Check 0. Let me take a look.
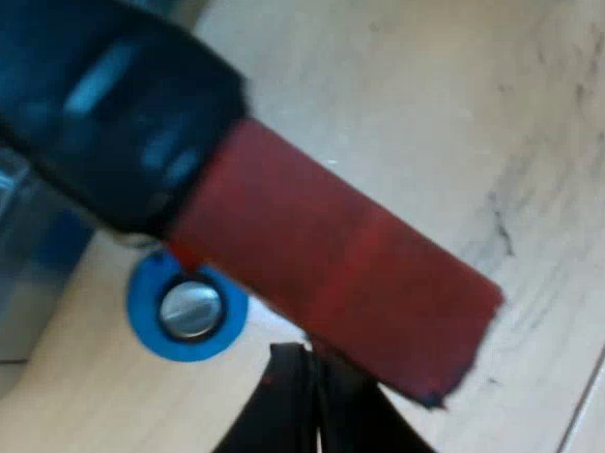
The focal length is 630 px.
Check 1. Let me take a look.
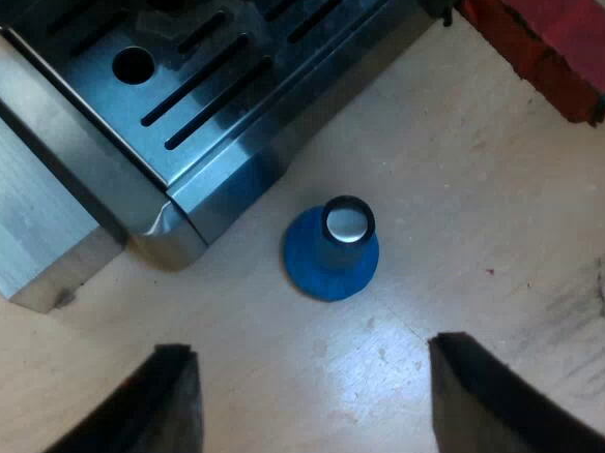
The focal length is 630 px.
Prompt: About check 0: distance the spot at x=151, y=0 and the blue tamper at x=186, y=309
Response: 11.9 cm

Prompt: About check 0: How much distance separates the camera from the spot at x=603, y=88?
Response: 32.2 cm

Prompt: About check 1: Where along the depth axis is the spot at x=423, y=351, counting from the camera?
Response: 32.9 cm

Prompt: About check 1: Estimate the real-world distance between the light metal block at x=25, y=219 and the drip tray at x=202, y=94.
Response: 9.6 cm

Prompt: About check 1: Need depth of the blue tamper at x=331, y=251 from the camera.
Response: 27.8 cm

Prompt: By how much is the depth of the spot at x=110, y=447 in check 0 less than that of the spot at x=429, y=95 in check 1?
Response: 10.8 cm

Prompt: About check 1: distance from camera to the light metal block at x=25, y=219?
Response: 28.0 cm

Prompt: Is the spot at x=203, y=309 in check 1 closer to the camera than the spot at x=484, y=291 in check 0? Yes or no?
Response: no

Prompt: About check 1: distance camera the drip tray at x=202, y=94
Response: 29.5 cm

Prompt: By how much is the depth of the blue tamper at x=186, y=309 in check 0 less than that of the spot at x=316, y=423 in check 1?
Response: 5.8 cm

